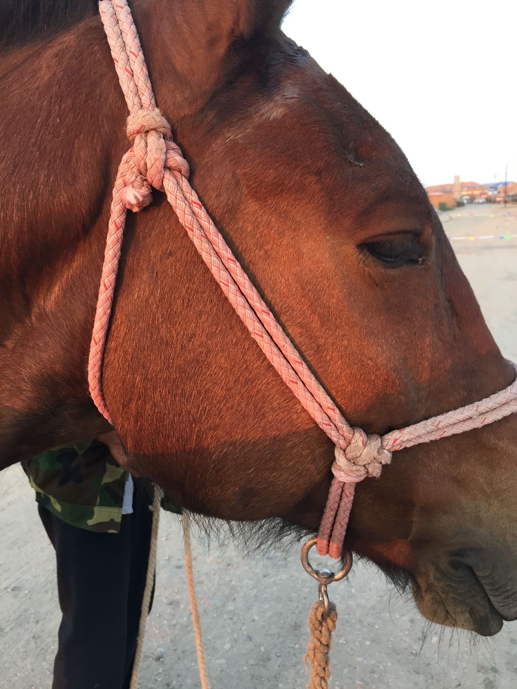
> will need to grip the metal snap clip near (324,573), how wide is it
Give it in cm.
~3.5 cm
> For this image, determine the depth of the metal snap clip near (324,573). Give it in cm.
~57.0 cm
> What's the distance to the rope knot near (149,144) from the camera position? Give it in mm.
~492 mm
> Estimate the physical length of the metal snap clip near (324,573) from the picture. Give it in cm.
~6.3 cm
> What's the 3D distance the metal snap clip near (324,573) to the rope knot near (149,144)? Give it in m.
~0.366 m
